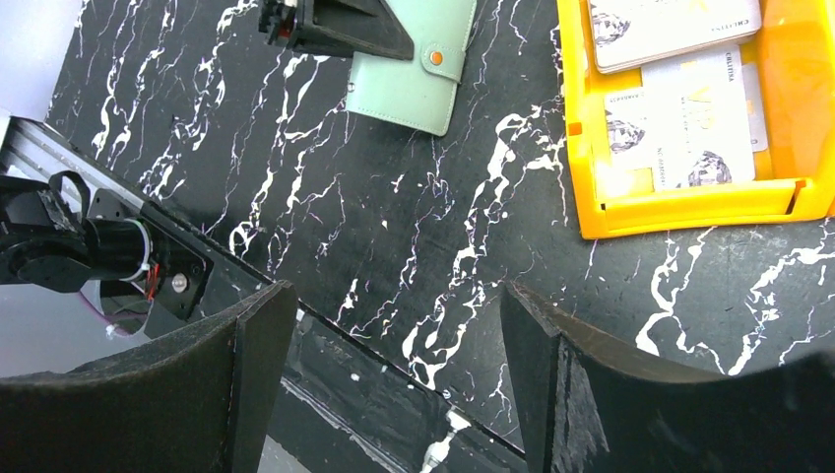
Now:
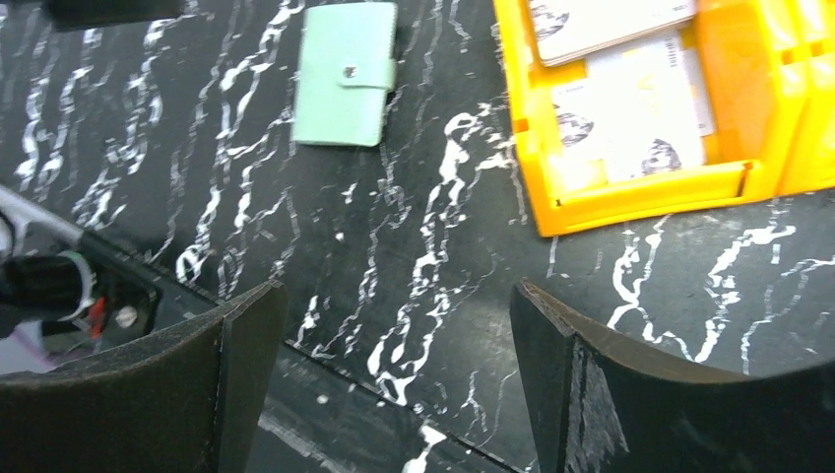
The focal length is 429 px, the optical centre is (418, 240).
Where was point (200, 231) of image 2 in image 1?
[254, 208]
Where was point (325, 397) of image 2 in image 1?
[357, 375]
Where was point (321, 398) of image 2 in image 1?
[354, 376]
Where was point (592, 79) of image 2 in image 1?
[647, 88]
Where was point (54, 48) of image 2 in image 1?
[133, 30]
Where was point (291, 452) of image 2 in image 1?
[323, 423]
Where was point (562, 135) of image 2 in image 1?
[611, 141]
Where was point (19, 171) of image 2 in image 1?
[94, 141]
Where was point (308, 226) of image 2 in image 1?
[355, 211]
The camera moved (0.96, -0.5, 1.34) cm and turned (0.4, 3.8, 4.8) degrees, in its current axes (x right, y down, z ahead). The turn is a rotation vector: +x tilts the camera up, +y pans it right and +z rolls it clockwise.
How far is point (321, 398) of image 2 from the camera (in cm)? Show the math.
Match in image 1: (354, 376)
Lens distortion: small
Corrected for the turn = (354, 376) rotated by (-0.4, -3.8, -4.8) degrees = (336, 387)
Disparity in x = 336 − 321 = 15 px
Pixels from centre = 336 − 418 = -82 px
Depth = (focal length × move right − pixels from centre × move ahead) / disparity = (429 × 0.96 − (-82) × 1.34) / 15 = (411.84 − (-109.88)) / 15 = 521.72 / 15 = 34.8 cm
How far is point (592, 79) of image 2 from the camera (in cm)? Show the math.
Match in image 1: (647, 88)
Lens distortion: small
Corrected for the turn = (647, 88) rotated by (-0.4, -3.8, -4.8) degrees = (598, 79)
Disparity in x = 598 − 592 = 6 px, too small to triangulate
Estimated depth ≈ 27.3 cm
